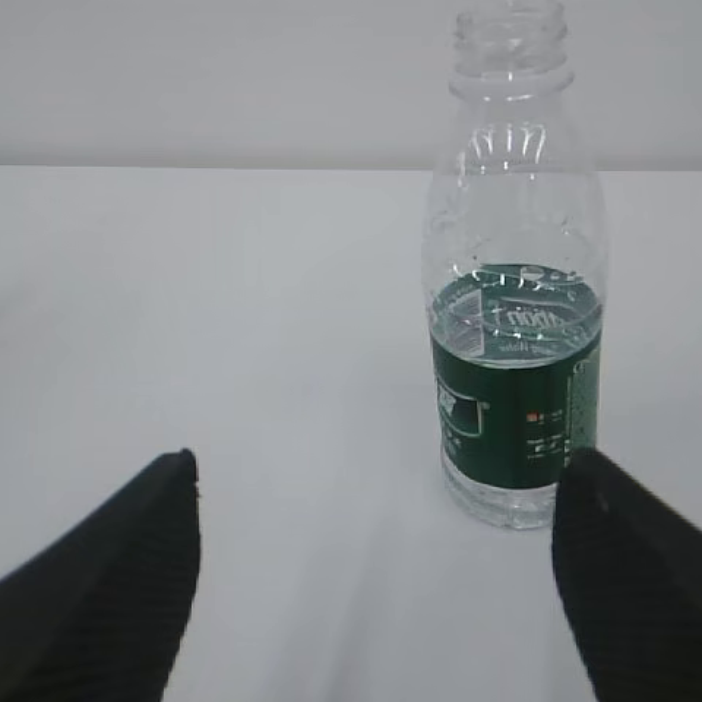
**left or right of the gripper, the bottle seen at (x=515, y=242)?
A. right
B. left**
A. right

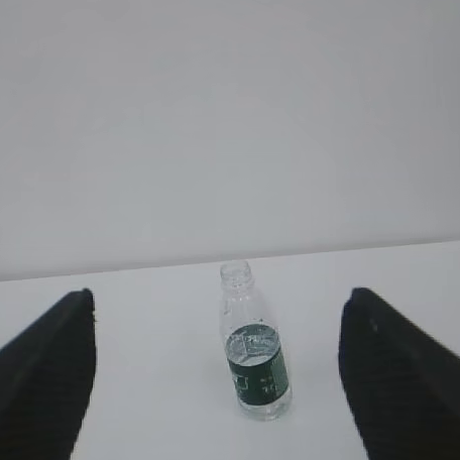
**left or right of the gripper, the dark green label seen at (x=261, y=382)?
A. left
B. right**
B. right

